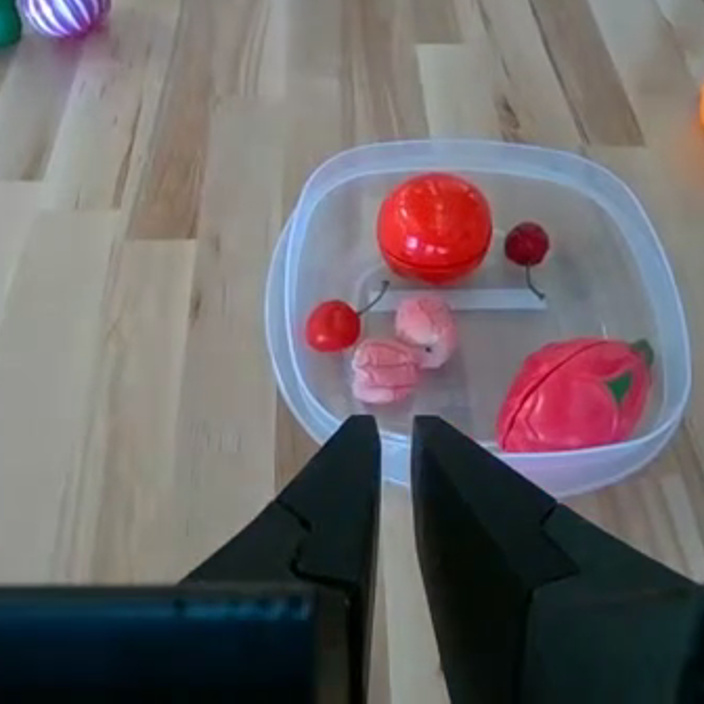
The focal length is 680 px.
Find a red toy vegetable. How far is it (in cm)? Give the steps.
Position in the image: (575, 403)
Opposite edges: (508, 394), (646, 394)
Size in pixels = 646 - 508 = 138 px
Real size ≈ 5.4 cm
Depth = focal length × real size / size in pixels = 680 × 5.4 / 138 = 26.6 cm
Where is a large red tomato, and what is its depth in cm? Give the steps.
Position in the image: (434, 221)
Opposite edges: (378, 228), (491, 228)
Size in pixels = 491 - 378 = 113 px
Real size ≈ 5.2 cm
Depth = focal length × real size / size in pixels = 680 × 5.2 / 113 = 31.3 cm
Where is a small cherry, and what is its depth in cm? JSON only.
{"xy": [529, 239], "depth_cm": 33.8}
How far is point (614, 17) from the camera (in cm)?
49.6
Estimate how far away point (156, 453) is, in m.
0.298
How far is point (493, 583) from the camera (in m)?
0.068
